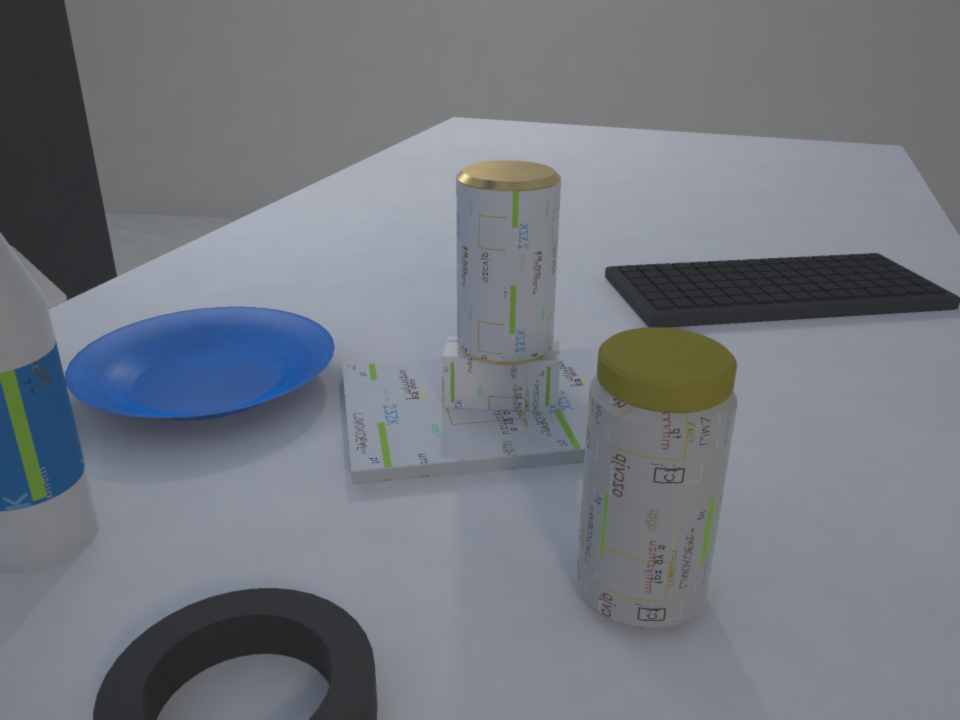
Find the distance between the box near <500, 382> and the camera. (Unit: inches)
approx. 22.4in
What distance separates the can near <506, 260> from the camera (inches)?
approx. 20.3in
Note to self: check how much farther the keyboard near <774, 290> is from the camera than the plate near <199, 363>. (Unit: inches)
approx. 4.6in
